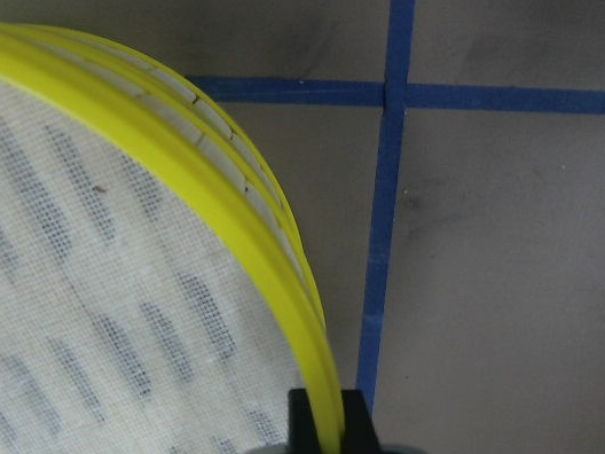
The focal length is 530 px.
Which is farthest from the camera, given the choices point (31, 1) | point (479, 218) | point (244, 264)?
point (479, 218)

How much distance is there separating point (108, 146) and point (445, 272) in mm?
168

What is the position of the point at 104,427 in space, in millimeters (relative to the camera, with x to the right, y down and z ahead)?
(-64, 64, 169)

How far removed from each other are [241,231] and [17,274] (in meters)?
0.082

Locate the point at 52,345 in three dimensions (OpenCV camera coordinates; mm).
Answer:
(-76, 36, 160)

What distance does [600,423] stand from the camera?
11.23 inches

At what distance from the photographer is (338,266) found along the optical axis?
244mm

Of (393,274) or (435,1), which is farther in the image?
(393,274)

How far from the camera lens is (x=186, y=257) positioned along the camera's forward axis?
0.504 feet

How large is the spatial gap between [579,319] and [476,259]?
2.54 inches

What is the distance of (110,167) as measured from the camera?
0.466 feet

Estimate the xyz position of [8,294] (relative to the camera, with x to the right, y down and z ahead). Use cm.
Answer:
(-8.7, 2.0, 15.5)

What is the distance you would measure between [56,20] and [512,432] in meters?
0.288

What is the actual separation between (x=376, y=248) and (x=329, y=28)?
0.097 m

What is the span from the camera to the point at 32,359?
16.0cm

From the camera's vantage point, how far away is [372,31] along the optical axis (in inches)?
8.56

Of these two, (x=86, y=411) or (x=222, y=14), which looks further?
(x=222, y=14)

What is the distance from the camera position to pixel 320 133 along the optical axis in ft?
0.744

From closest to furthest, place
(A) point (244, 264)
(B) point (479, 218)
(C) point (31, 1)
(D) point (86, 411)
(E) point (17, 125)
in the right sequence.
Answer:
(A) point (244, 264) < (E) point (17, 125) < (D) point (86, 411) < (C) point (31, 1) < (B) point (479, 218)

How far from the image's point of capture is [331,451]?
5.18 inches

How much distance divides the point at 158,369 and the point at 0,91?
91 mm

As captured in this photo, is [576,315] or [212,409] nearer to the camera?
[212,409]

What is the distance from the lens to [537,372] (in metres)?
0.272
